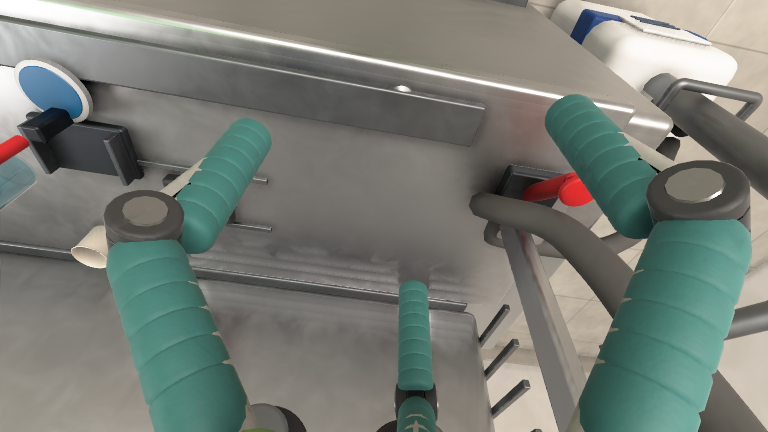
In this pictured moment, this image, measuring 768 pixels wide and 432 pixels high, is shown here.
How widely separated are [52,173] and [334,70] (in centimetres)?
50.6

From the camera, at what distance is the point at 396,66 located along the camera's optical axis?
0.420 metres

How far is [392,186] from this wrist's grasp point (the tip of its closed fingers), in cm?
41.6

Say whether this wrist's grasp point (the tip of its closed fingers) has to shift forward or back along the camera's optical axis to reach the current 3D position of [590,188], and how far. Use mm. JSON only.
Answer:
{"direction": "back", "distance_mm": 49}

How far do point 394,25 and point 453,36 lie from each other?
0.109m

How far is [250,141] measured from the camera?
102 millimetres

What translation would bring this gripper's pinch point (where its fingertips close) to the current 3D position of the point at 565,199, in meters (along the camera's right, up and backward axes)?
(0.206, 0.011, -0.276)

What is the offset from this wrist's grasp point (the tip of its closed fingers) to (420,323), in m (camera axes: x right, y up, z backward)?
(0.007, -0.054, -0.017)

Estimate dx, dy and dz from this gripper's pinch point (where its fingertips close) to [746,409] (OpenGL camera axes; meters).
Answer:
(0.241, -0.142, -0.107)

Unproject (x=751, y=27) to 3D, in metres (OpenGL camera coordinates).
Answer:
(1.236, 0.634, -1.151)

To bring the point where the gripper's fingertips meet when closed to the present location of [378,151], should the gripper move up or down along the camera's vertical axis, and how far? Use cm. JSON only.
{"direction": "up", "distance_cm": 8.6}

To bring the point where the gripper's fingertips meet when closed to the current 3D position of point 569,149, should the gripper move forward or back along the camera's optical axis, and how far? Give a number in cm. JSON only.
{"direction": "back", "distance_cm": 4.0}

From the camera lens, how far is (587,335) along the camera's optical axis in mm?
2529

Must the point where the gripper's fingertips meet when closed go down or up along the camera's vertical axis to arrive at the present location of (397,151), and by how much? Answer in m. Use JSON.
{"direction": "up", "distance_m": 0.086}

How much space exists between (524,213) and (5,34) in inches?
25.51

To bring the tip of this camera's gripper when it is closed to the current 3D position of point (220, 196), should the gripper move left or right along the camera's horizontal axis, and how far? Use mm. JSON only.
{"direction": "left", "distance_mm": 49}

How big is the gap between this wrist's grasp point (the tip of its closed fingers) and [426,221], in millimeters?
468

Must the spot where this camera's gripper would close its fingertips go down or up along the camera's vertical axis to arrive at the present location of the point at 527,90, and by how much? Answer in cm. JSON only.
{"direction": "up", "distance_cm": 15.1}

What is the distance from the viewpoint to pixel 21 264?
2.215ft

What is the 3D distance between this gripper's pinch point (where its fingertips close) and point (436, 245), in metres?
0.515
